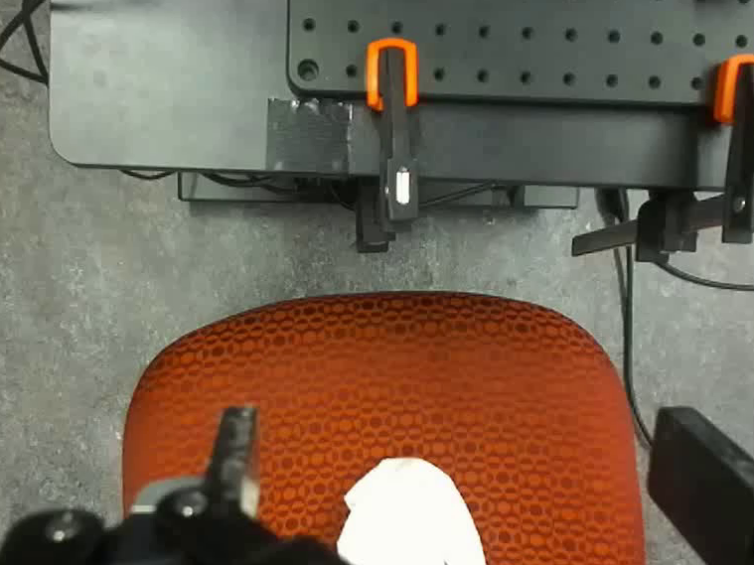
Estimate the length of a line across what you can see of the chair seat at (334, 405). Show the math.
Physical size ≈ 50.5 cm
Opposite edges: (147, 368), (635, 465)
Size in pixels = √((635 − 147)² + (465 − 368)²) = 498 px
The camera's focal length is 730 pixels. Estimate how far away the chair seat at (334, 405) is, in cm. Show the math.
Distance = focal length × physical size ÷ size in pixels = 730 × 50.5 ÷ 498 = 74.0 cm
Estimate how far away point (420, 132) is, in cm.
46.4
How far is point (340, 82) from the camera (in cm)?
45.2
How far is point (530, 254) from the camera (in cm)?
127.5
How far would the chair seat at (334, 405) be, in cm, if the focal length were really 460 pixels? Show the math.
Distance = focal length × physical size ÷ size in pixels = 460 × 50.5 ÷ 498 = 46.6 cm
